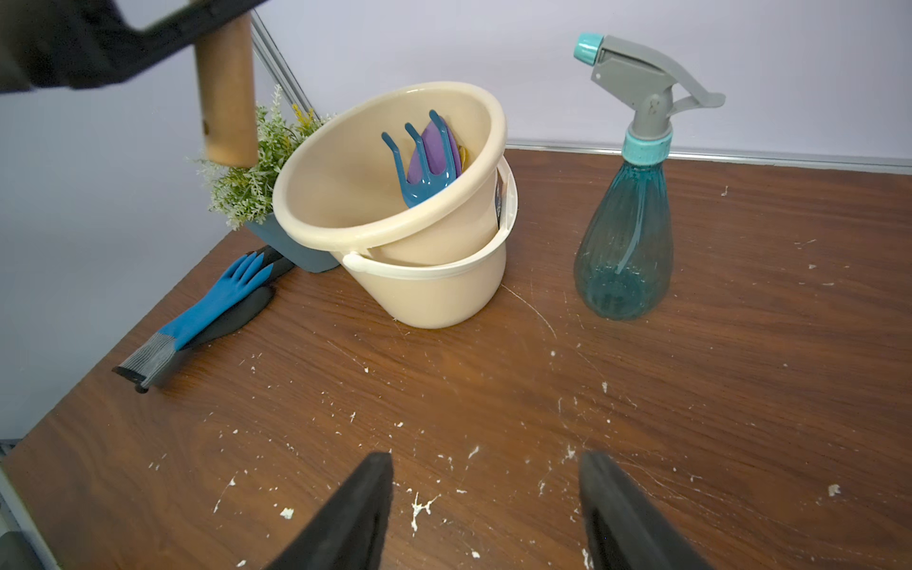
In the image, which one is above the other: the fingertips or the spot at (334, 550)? the fingertips
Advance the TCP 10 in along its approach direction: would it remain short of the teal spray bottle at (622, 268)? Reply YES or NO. NO
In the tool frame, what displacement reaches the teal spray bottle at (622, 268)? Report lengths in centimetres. right: 13.3 cm, down: 2.6 cm, forward: 20.3 cm
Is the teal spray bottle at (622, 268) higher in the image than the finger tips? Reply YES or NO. YES
